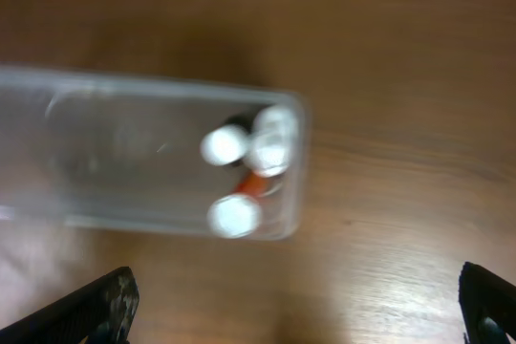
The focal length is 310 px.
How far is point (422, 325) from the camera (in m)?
0.41
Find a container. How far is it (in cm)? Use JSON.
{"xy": [95, 163], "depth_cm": 38.1}
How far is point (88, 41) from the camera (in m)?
0.36
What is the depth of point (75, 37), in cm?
35.7
